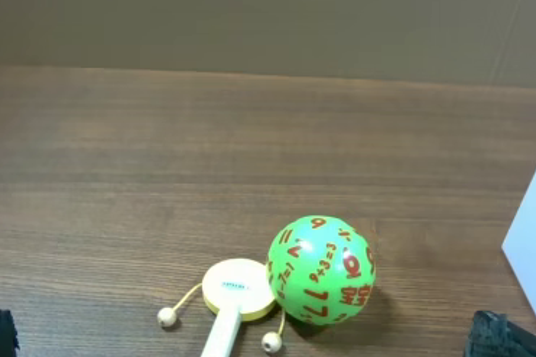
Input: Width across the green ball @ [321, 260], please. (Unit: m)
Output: About 0.062 m, judging by the image.
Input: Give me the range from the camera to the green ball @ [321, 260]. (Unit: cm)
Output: About 26.2 cm.
